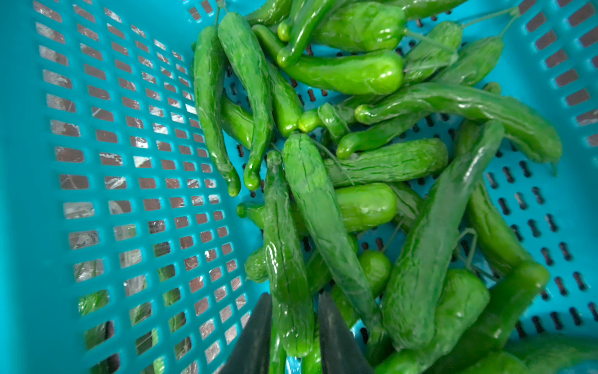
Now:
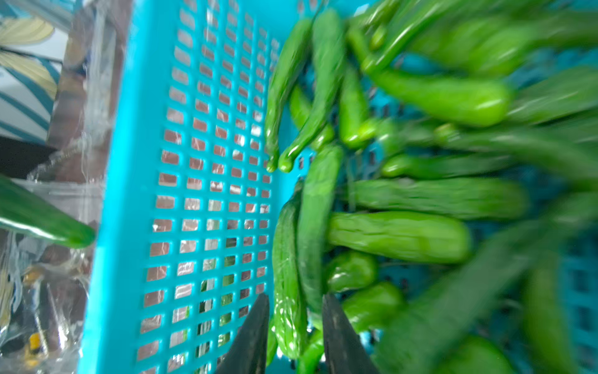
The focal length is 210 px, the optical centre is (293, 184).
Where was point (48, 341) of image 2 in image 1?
out of view
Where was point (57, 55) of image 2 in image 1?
out of view
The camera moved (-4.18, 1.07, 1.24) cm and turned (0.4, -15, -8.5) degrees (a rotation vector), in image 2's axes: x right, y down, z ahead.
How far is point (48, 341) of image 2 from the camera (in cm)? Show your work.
Match in image 1: out of view, so can't triangulate
Depth by eye ≈ 31.9 cm
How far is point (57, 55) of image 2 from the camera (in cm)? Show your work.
Match in image 1: out of view, so can't triangulate
Depth by eye ≈ 50.3 cm
